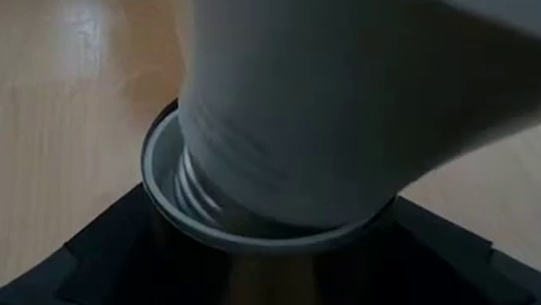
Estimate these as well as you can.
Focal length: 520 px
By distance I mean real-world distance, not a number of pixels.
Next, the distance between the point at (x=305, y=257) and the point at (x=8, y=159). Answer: It's about 0.167 metres.
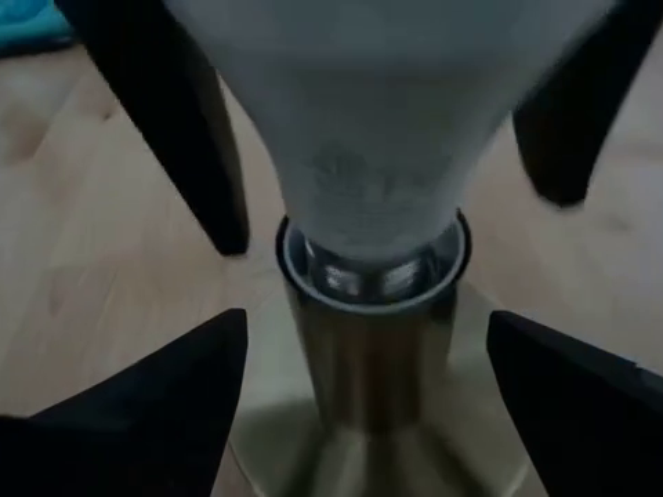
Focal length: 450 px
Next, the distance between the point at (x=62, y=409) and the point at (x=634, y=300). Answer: It's about 0.192 metres.
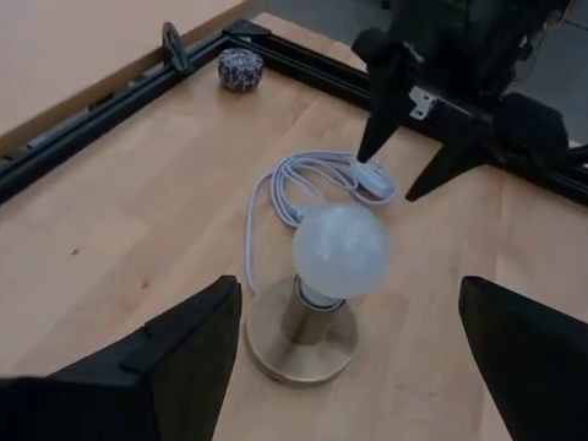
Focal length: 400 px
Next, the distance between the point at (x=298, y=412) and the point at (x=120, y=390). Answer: It's about 0.286 metres.
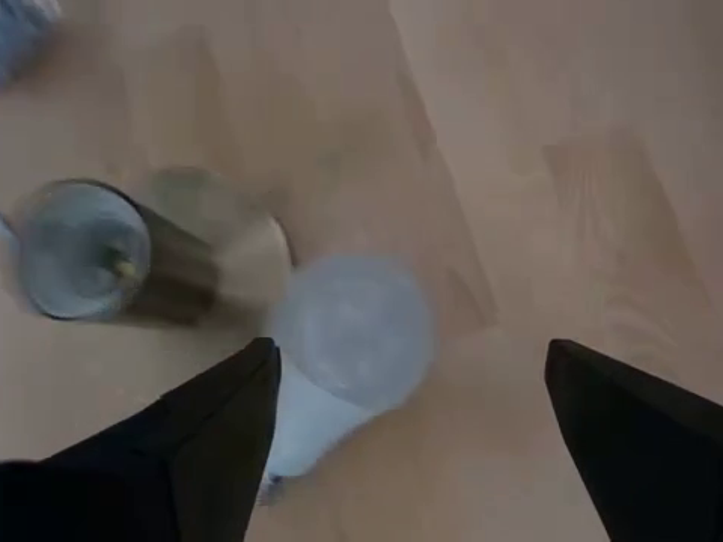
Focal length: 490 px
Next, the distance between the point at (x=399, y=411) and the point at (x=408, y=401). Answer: It's about 0.006 metres.
